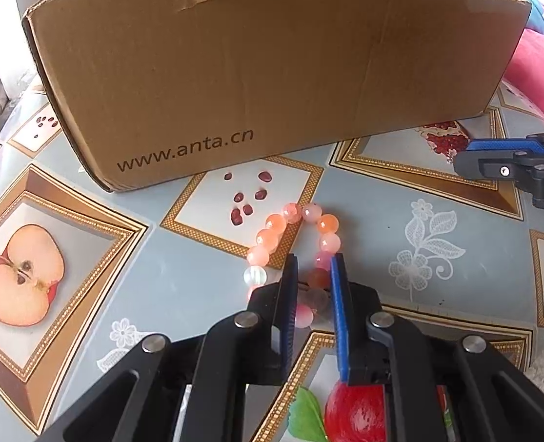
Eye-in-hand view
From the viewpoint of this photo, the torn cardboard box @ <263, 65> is 12.1 cm away.
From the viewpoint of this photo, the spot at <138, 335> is 11.8 cm away.
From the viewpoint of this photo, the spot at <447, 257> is 13.3 cm away.
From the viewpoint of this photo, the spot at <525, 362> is 9.6 cm away.
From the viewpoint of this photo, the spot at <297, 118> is 15.4 cm away.
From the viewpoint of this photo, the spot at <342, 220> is 14.8 cm away.
